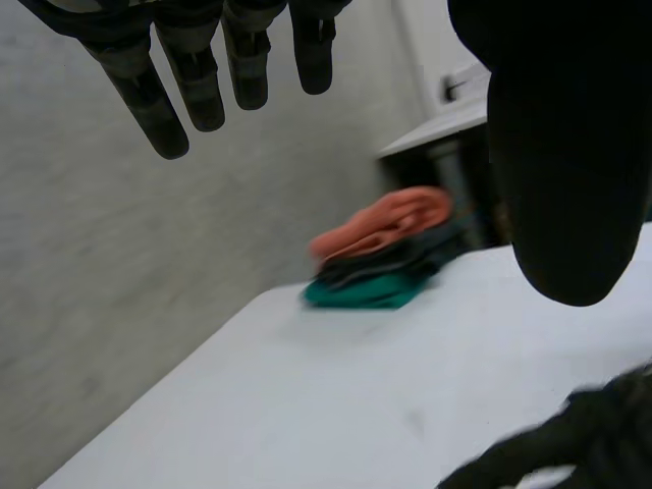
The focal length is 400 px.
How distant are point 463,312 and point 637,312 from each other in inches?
7.55

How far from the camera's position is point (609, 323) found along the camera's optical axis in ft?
1.37

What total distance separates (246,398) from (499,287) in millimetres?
388

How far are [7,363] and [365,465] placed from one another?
1.645ft

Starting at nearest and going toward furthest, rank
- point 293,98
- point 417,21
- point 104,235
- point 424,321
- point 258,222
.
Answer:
point 424,321 → point 104,235 → point 258,222 → point 293,98 → point 417,21

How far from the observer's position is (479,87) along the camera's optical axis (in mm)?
1783

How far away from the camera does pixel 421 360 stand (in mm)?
480

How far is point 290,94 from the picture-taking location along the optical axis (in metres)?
1.26

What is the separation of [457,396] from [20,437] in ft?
1.87

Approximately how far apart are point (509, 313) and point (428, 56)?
2.26 meters

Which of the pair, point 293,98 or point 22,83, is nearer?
point 22,83

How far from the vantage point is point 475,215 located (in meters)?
1.70

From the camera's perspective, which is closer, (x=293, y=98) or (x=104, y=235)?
(x=104, y=235)

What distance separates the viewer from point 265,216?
105.0cm

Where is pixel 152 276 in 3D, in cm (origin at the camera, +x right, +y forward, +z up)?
(-32.6, 74.5, -5.4)

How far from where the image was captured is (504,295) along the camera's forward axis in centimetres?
54.5

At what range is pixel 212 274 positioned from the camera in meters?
0.87

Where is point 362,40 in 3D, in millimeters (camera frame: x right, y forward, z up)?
(163, 1852, 968)

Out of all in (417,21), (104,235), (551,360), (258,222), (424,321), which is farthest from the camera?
(417,21)

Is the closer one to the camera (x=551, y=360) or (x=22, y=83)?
(x=551, y=360)

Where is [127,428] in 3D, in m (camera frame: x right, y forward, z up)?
(-0.299, 0.596, -0.271)

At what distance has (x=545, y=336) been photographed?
1.428 ft

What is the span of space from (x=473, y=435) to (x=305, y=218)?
91.4cm
